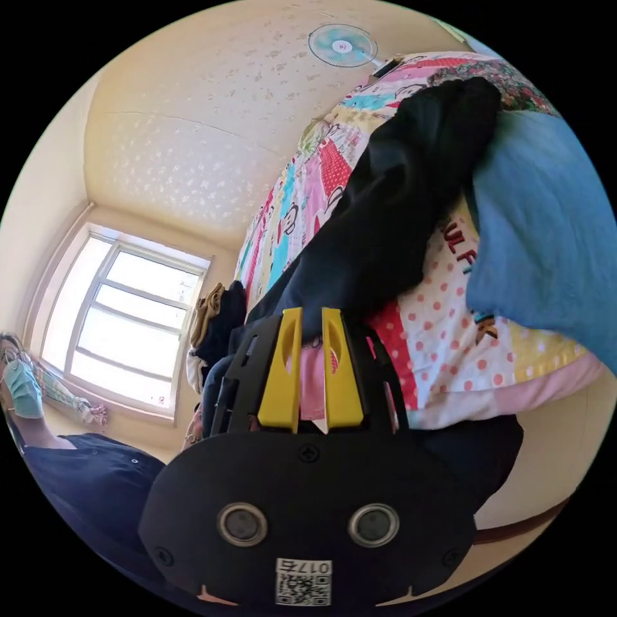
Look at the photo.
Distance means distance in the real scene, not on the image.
Operator: Let me check the distance from the spot at (152, 365) to the spot at (352, 384).
Robot: 2027 millimeters
Operator: what is distance of the spot at (229, 321) to the camera
Robot: 726 millimeters
Operator: What's the range from the camera to the spot at (402, 315)?
Robot: 169 millimeters
Operator: farther from camera: the spot at (416, 397) or the spot at (152, 365)?
Robot: the spot at (152, 365)
